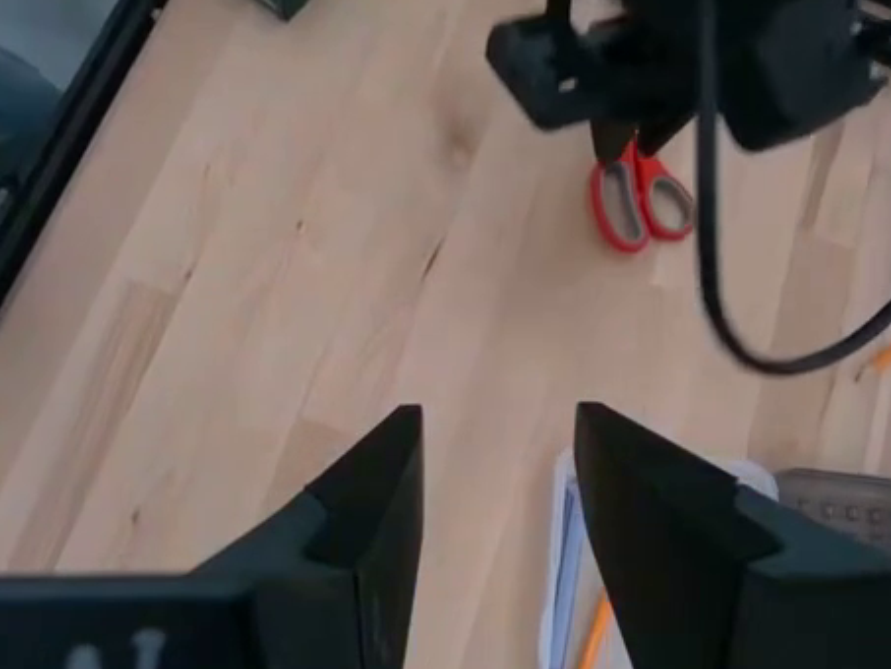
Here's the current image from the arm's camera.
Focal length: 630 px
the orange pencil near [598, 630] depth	0.384 m
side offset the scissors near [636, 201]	right: 0.125 m
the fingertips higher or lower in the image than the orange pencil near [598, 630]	higher
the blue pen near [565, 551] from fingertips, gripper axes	right: 0.065 m / down: 0.213 m / forward: 0.223 m
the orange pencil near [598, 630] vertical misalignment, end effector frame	down: 0.253 m
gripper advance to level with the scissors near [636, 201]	0.353 m
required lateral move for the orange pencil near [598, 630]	right
